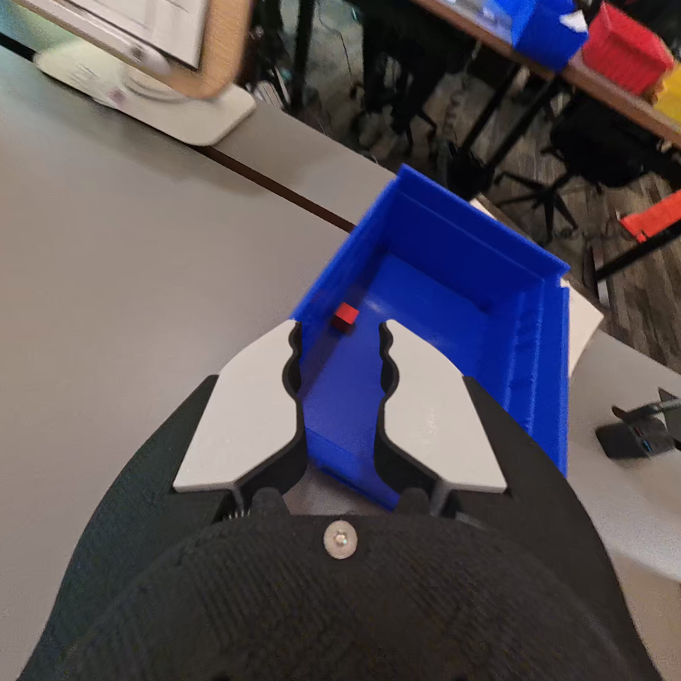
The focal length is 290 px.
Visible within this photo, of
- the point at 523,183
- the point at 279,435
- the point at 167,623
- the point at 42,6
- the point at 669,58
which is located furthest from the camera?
the point at 523,183

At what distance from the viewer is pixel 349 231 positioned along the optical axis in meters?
0.39

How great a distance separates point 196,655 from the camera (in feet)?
0.12

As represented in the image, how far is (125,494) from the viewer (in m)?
0.06

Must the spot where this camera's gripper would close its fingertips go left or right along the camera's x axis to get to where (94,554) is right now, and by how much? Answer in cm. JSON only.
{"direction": "left", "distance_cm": 4.4}

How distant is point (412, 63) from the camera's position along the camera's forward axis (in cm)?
137.3

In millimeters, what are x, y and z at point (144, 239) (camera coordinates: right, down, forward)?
(-202, -104, 296)

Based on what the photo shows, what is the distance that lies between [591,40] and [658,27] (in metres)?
0.82

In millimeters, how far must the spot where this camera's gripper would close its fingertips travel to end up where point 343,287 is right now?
159

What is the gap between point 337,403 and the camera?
10.95 inches

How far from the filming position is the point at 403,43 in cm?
127.2

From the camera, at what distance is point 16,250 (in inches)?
10.04

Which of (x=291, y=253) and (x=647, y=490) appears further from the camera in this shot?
(x=647, y=490)

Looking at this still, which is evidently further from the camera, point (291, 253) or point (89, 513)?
point (291, 253)

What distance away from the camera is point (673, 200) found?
2182mm

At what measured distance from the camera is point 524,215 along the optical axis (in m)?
2.01

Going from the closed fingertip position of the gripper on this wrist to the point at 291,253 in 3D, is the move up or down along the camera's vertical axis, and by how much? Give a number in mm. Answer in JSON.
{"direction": "up", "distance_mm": 96}

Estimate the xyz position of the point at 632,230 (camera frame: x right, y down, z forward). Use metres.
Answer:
(2.405, -0.910, 2.353)

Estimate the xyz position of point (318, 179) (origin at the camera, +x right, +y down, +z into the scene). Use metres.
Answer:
(-0.032, -0.234, 0.415)

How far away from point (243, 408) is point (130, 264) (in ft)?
0.93

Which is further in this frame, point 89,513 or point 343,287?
point 343,287

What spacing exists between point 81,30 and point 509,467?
444mm

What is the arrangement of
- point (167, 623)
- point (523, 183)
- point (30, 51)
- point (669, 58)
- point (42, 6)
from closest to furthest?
point (167, 623)
point (42, 6)
point (30, 51)
point (669, 58)
point (523, 183)

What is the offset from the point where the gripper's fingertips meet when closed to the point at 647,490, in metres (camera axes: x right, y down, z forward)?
(0.457, 0.231, 0.280)

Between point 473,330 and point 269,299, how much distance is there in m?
0.26

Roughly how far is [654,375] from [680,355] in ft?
6.53

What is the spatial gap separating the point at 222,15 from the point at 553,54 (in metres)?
1.30
